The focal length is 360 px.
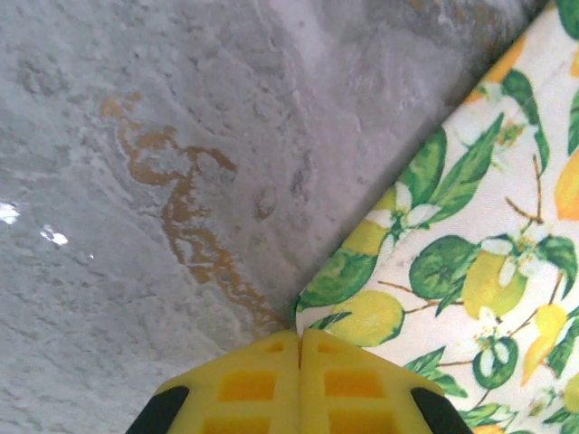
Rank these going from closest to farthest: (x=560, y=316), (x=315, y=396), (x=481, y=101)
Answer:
(x=315, y=396) < (x=481, y=101) < (x=560, y=316)

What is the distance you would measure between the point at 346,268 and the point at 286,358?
2.7 centimetres

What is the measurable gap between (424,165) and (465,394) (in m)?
0.084

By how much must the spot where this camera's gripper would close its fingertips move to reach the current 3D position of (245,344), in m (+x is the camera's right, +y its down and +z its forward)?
(-0.014, -0.002, 0.000)

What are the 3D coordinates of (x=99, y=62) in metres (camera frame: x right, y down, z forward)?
(-0.035, -0.028, 0.063)

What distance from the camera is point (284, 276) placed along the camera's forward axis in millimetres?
88

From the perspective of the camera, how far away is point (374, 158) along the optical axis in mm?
82

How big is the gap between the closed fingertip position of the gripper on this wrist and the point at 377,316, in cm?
2.3

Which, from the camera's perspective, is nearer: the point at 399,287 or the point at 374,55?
the point at 374,55

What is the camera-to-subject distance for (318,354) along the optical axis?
76 millimetres

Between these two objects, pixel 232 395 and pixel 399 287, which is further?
pixel 399 287

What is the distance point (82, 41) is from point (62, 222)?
1.37 inches

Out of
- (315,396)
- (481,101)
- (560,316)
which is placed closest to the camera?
(315,396)

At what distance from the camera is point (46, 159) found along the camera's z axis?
0.066 meters

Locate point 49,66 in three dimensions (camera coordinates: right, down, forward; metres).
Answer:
(-0.043, -0.026, 0.061)

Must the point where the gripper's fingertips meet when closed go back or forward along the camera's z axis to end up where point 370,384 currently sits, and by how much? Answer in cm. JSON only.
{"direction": "back", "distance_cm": 2.4}

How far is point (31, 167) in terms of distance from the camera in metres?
0.066

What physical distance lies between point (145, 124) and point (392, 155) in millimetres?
54

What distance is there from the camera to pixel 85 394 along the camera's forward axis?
8.7 centimetres

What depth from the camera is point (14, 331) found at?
77 mm

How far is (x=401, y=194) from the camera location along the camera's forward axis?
8.5 centimetres

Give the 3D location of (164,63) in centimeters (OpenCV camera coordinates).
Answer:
(-2.4, -2.8, 6.5)

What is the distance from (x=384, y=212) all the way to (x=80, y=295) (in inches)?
2.83

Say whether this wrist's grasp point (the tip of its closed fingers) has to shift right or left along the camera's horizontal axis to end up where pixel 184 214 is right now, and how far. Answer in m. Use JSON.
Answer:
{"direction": "left", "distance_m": 0.025}

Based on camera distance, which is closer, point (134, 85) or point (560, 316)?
point (134, 85)

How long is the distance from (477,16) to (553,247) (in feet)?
0.231

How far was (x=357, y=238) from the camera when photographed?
8.7 centimetres
